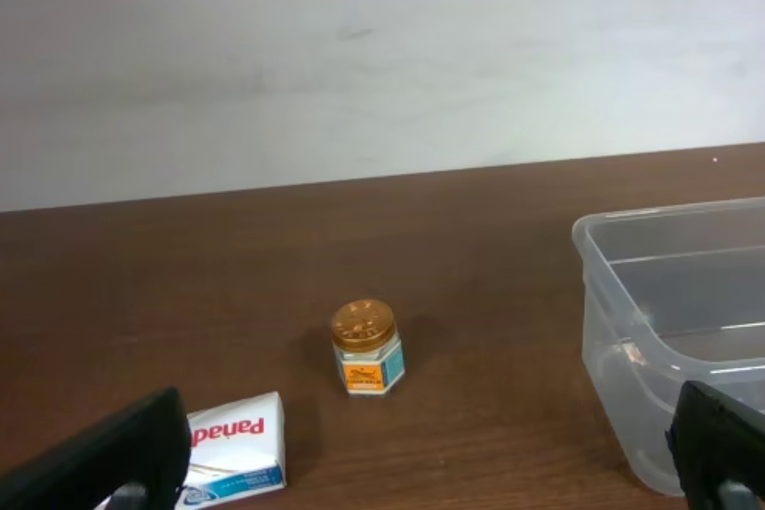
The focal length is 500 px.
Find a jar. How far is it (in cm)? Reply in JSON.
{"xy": [363, 324], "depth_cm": 29.8}
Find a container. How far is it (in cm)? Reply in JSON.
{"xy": [753, 295], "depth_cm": 32.5}
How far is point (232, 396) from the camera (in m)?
0.325
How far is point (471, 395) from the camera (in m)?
0.312
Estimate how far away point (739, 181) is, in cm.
54.1
